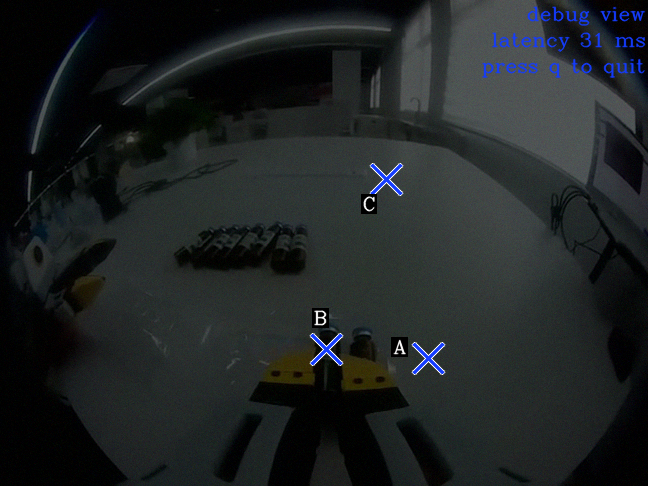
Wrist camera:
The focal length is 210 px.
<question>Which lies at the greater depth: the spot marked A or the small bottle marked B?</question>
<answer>the spot marked A</answer>
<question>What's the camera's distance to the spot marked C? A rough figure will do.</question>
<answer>44 centimetres</answer>
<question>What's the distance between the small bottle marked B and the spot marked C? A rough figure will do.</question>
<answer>40 centimetres</answer>
